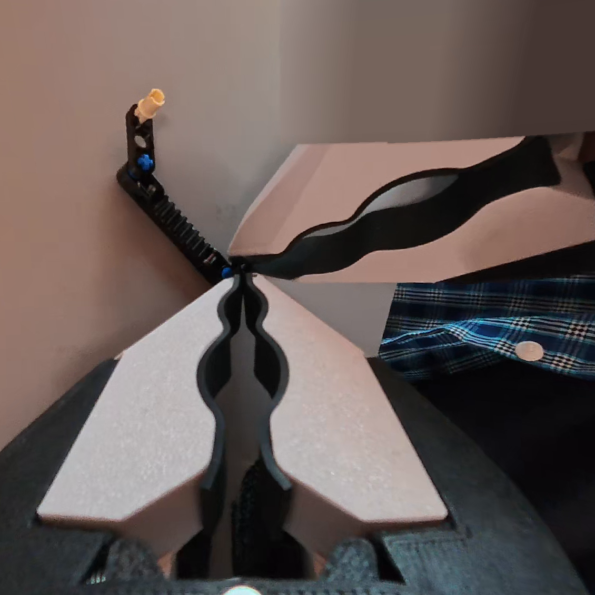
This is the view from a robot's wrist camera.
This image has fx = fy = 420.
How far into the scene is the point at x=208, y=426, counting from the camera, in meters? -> 0.076 meters or so.
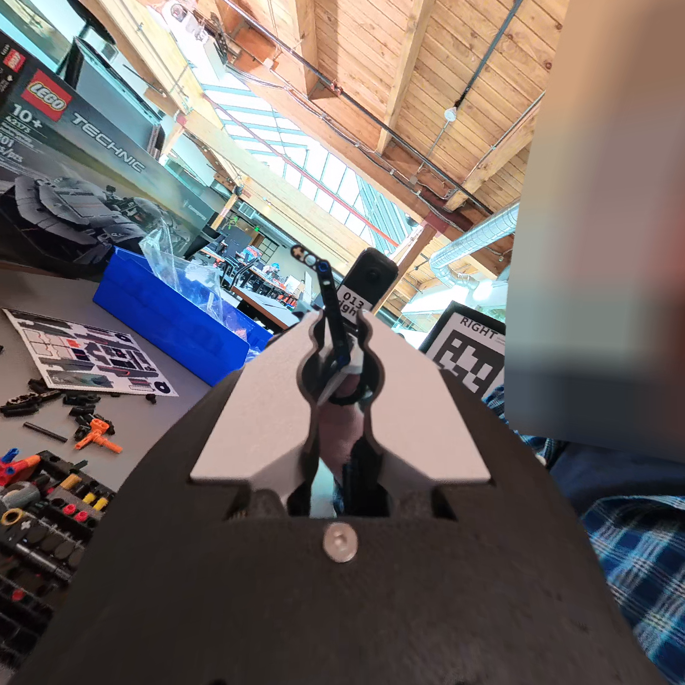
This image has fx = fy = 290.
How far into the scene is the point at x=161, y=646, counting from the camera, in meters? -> 0.039 meters or so.
